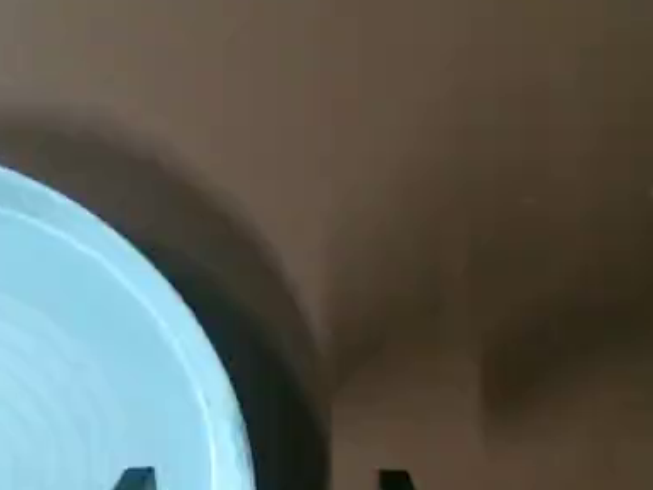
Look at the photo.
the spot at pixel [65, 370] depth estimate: 17.8 cm
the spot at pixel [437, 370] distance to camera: 18.3 cm
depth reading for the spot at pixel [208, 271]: 17.7 cm
